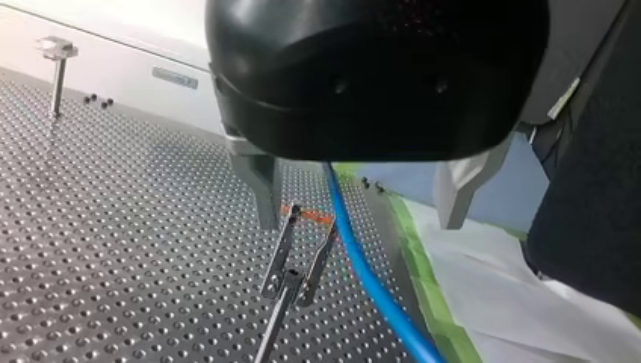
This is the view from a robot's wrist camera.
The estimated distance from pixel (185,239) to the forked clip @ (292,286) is 265 millimetres.
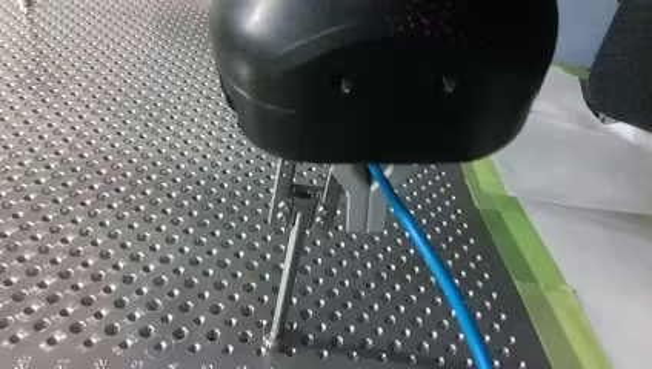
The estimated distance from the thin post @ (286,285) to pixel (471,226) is 228 millimetres.
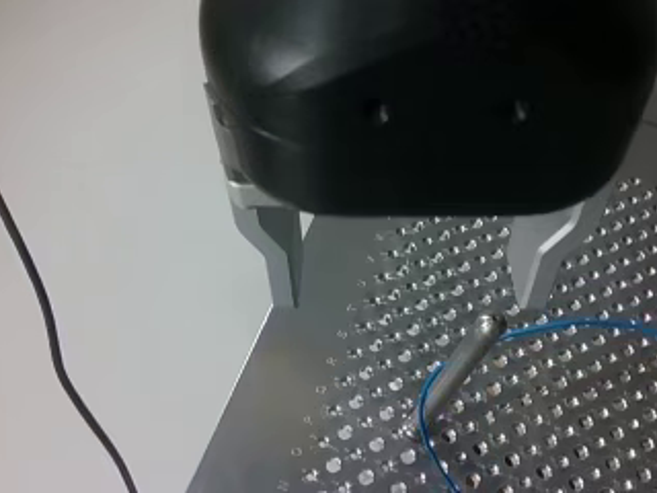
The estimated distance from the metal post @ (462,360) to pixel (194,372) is 187 millimetres.
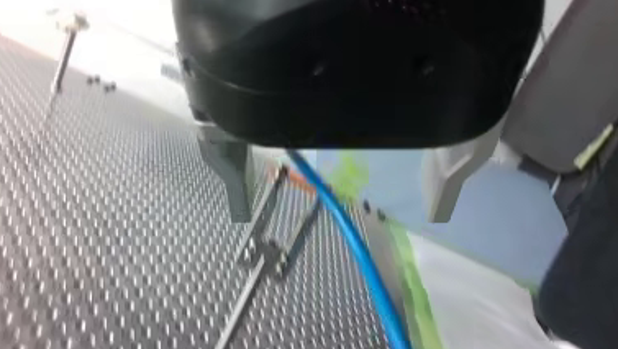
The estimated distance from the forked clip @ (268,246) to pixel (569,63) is 1336 millimetres.
